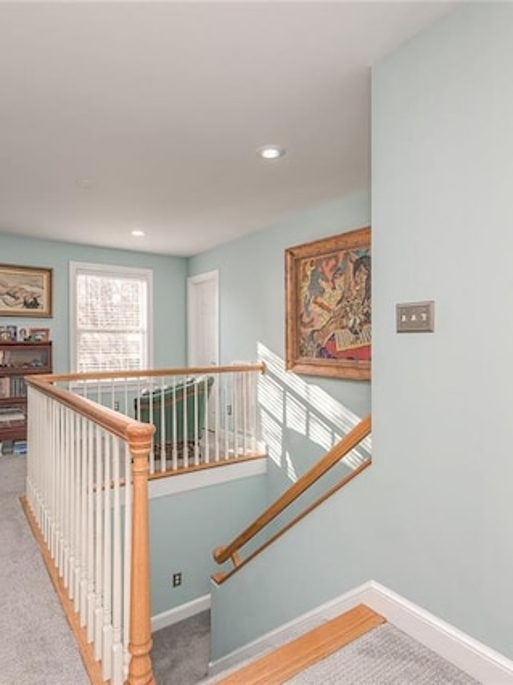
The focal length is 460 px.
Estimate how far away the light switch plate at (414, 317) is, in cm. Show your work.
Opposite edges: (395, 317), (434, 317)
Physical size ≈ 15.1 cm
Size in pixels = 434 - 395 = 39 px
Depth = focal length · physical size / size in pixels = 460 · 15.1 / 39 = 178.1 cm
